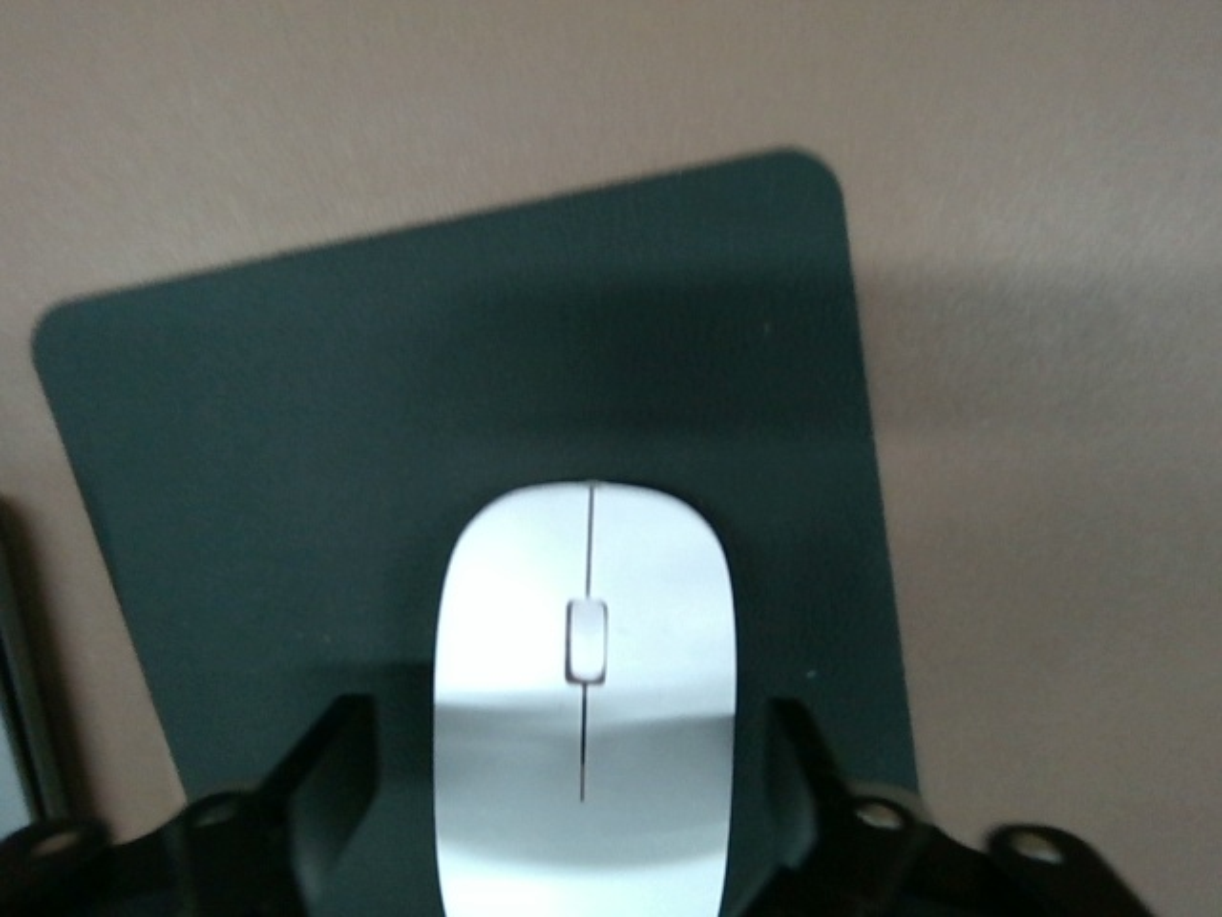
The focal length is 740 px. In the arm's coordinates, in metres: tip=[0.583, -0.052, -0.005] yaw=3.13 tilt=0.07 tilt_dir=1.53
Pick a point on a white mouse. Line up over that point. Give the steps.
White mouse: at (585, 688)
Going straight down, the gripper lands at: (570, 746)
Error right in the image ≈ 0.006 m
Error up in the image ≈ 0.026 m
Image right, in the arm's axes = (cos(yaw), sin(yaw)) = (cos(3.13), sin(3.13)) = (-1.000, 0.012)
Image up, in the arm's axes = (-sin(yaw), cos(yaw)) = (-0.012, -1.000)
Move = error right * image right + error up * image up = 0.006 * (-1.000, 0.012) + 0.026 * (-0.012, -1.000) = (-0.006, -0.026) m
Target = tip + move = (0.583, -0.052) + (-0.006, -0.026) = (0.577, -0.078) m
Distance to move = sqrt((-0.006)^2 + (-0.026)^2) = 0.027 m
Lined up to begin with (within 0.02 m)? 0.027 >= 0.02, so no
